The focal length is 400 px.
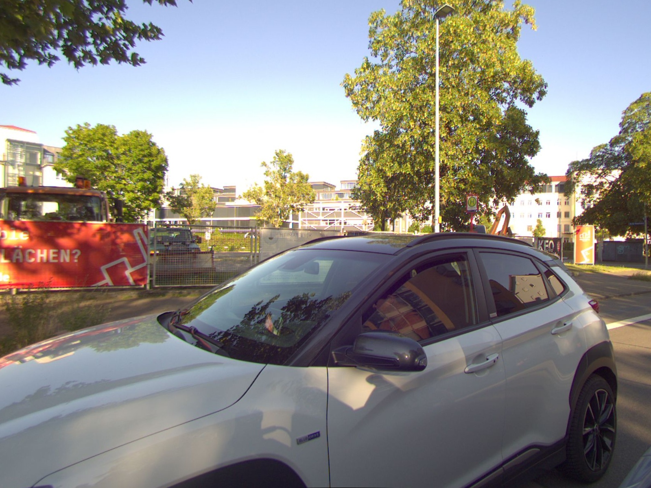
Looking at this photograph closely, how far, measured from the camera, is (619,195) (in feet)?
117

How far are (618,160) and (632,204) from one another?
15.1 feet

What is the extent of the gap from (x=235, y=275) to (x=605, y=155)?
4503 centimetres

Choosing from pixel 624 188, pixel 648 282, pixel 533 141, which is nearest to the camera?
pixel 533 141

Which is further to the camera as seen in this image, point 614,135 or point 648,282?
point 614,135

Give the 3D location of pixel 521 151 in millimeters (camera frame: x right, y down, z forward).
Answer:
(7338, -3343, 14753)

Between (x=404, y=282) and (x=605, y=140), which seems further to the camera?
(x=605, y=140)

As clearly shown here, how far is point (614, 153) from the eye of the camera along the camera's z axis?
35351mm

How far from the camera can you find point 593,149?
124 feet

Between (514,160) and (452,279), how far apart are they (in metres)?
15.0

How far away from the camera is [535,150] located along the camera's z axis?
14779 millimetres

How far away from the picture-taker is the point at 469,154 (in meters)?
18.1

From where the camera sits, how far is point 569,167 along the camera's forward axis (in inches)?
1537

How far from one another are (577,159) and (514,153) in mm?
28305

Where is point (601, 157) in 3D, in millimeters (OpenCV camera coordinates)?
(26584, -7972, 37447)

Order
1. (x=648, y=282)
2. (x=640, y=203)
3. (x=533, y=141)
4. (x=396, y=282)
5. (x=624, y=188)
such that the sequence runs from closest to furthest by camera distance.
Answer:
(x=396, y=282)
(x=533, y=141)
(x=648, y=282)
(x=640, y=203)
(x=624, y=188)

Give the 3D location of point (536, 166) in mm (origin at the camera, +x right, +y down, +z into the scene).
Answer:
(8742, -3071, 16295)

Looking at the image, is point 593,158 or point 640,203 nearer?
point 640,203

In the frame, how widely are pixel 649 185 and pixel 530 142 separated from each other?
469 inches

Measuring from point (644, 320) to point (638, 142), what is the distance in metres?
17.0

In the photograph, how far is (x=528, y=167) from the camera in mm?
16082

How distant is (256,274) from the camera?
101 inches

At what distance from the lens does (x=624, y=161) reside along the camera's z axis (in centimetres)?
3467
